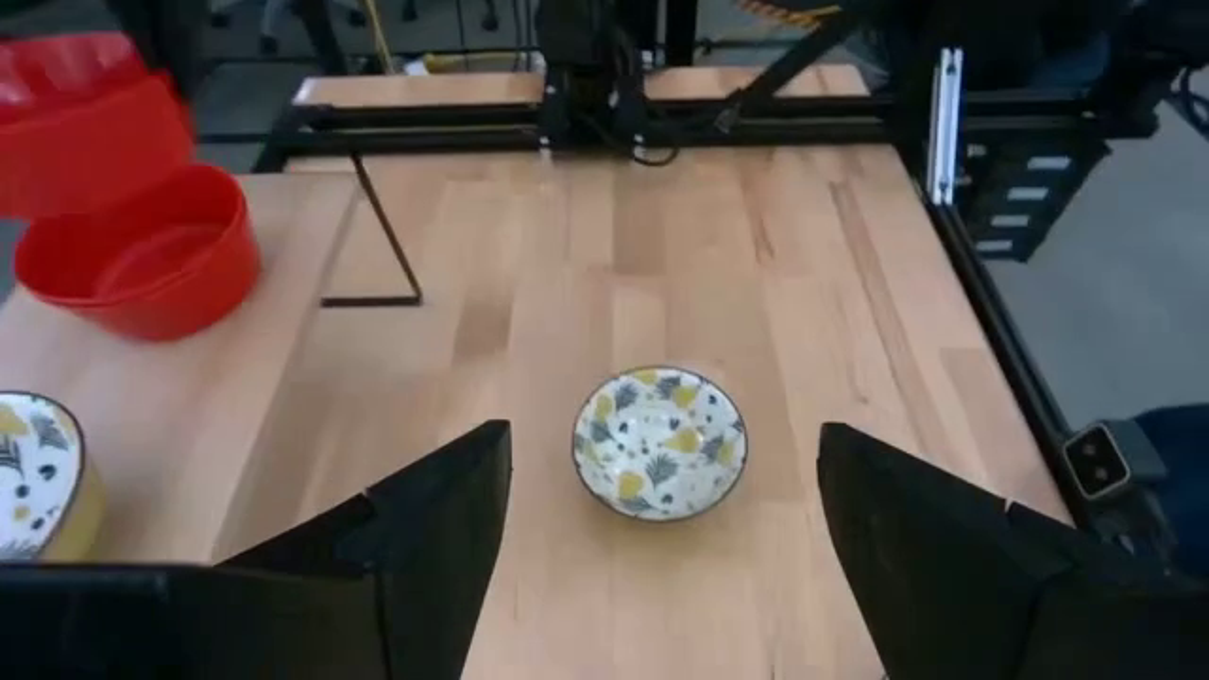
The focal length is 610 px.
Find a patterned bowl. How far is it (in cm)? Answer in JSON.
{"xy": [662, 433], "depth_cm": 47.3}
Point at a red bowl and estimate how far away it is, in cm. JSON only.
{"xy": [144, 263], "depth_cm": 38.7}
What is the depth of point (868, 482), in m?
0.088
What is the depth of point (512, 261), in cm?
61.2
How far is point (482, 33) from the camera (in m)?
2.639
